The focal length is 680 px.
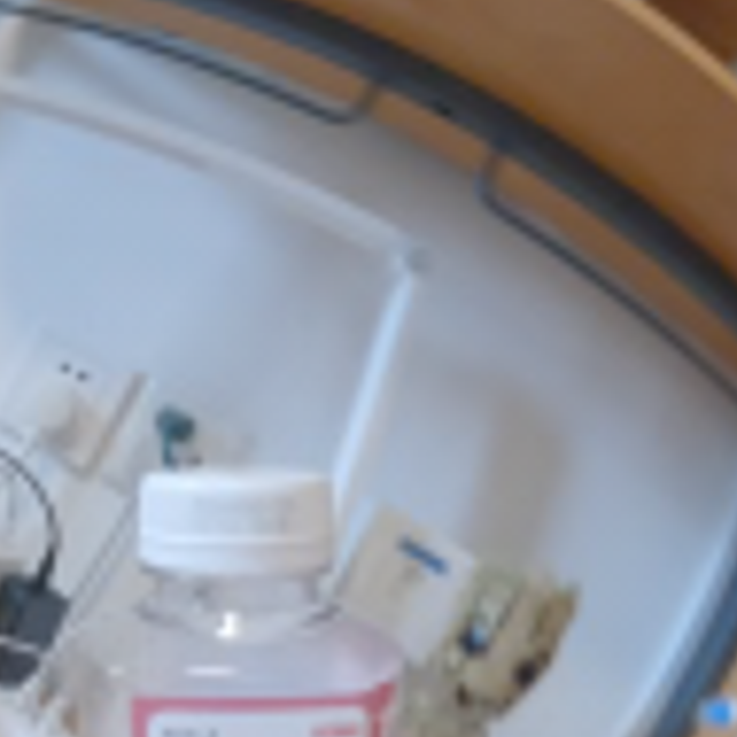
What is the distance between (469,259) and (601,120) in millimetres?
179

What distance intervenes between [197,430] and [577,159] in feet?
1.07

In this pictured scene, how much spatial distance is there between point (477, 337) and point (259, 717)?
1.481 ft

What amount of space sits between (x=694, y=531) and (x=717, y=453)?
2.88 inches

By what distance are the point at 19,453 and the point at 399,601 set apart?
29.1cm

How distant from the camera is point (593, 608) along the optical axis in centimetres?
51.5

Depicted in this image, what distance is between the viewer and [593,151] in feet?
1.36

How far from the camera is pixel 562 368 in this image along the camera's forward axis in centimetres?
53.3

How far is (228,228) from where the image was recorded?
0.50 meters

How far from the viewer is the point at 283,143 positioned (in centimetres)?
51.4

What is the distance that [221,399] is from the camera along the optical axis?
47.9cm

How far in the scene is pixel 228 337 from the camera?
48.6 cm

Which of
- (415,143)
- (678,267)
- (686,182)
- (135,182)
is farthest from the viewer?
(415,143)

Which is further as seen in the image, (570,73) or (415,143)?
(415,143)

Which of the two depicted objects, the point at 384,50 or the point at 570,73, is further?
the point at 384,50

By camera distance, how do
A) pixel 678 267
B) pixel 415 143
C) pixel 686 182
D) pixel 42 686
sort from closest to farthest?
pixel 42 686
pixel 686 182
pixel 678 267
pixel 415 143

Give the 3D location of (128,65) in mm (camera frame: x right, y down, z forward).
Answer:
(-179, -266, 504)

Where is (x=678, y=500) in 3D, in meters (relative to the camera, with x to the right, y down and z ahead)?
(0.274, 0.094, 0.541)

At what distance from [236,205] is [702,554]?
0.48m

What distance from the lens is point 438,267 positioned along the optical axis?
52.3cm

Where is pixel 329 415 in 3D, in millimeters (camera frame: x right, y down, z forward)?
(-28, 33, 493)

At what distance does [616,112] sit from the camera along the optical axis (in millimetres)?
364
